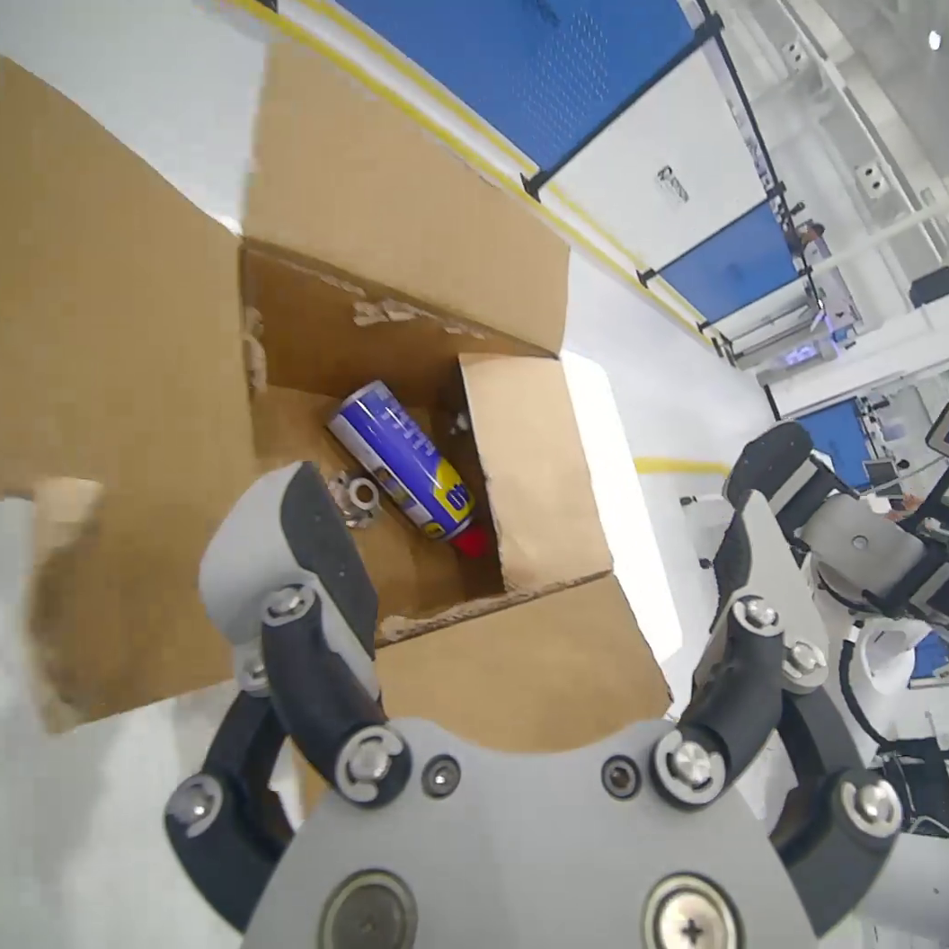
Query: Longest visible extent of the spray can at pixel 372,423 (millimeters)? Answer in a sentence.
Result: In real life, the spray can at pixel 372,423 is about 198 mm long.
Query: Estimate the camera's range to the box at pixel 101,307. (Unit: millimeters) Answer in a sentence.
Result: The z-distance from the camera to the box at pixel 101,307 is 141 mm.
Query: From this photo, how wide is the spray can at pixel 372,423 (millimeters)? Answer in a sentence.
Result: For the spray can at pixel 372,423, the width is 62 mm.
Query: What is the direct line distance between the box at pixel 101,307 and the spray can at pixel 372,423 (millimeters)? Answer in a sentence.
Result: The direct distance between the box at pixel 101,307 and the spray can at pixel 372,423 works out to 242 mm.
